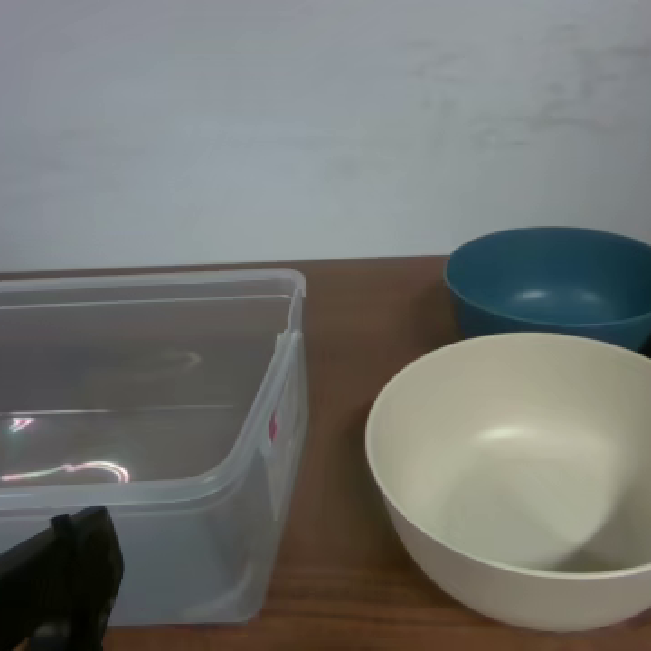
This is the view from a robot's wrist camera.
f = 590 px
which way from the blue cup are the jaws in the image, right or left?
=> Left
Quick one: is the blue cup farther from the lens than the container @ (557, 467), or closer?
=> Farther
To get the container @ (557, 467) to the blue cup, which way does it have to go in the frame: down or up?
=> Up
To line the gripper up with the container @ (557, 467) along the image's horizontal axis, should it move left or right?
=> Right
